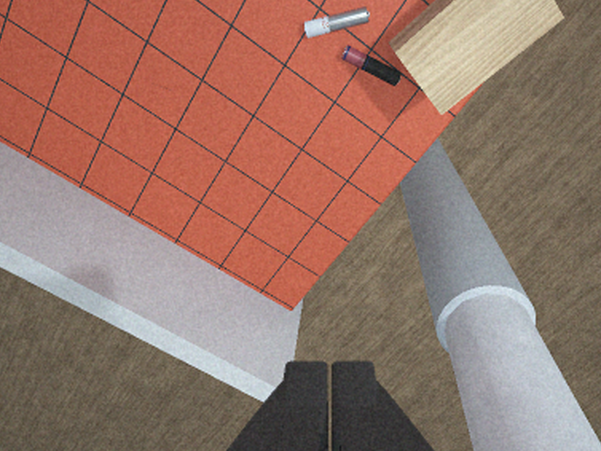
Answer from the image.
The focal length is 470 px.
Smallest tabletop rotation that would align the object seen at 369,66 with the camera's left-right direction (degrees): 23°
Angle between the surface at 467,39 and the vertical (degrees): 90°
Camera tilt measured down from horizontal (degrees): 63°
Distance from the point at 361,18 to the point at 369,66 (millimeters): 31 millimetres
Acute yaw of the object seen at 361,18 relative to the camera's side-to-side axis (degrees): 15°
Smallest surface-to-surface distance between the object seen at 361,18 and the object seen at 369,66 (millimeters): 10 millimetres
